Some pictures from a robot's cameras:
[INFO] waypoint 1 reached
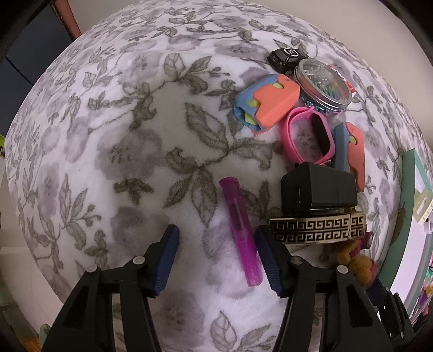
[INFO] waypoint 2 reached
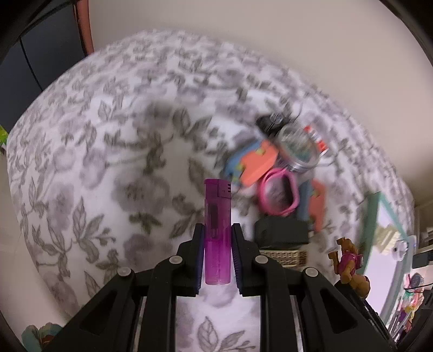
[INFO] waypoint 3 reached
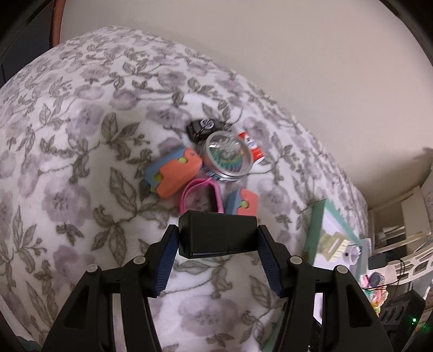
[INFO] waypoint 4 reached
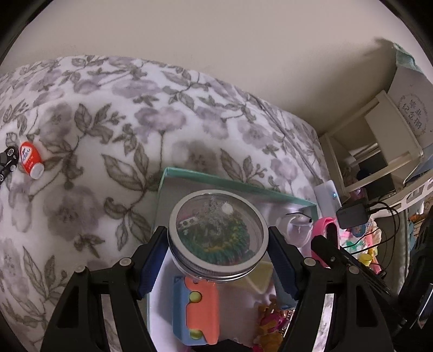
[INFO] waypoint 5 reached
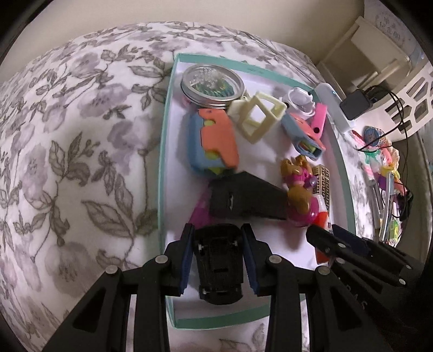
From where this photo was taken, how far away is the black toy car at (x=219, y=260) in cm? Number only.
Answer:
10.0
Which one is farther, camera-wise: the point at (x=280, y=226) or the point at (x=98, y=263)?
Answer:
point at (x=280, y=226)
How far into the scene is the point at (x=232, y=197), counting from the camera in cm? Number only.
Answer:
10.9
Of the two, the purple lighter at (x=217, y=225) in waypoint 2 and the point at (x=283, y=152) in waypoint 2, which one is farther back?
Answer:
point at (x=283, y=152) in waypoint 2
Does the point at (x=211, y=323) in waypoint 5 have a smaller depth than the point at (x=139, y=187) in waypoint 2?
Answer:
yep
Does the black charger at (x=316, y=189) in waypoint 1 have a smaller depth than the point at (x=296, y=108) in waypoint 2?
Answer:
yep
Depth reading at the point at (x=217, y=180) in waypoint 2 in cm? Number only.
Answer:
12.5
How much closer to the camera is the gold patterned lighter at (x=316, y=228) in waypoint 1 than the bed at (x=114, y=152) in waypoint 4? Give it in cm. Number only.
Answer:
6.1
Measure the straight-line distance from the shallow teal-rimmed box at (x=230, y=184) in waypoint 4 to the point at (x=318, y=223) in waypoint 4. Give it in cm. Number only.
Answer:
11.4
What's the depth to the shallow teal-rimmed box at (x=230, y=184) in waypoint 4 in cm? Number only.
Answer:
17.9
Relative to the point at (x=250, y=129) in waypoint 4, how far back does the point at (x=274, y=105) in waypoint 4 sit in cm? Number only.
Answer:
9.1
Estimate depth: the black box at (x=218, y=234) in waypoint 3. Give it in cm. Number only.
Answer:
10.1
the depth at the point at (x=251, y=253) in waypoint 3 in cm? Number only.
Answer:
20.1
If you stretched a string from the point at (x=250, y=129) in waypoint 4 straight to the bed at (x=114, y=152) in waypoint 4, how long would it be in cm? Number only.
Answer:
20.5
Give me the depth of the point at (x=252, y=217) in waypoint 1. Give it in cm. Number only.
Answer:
12.4
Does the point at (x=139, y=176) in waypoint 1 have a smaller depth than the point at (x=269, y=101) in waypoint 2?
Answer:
yep
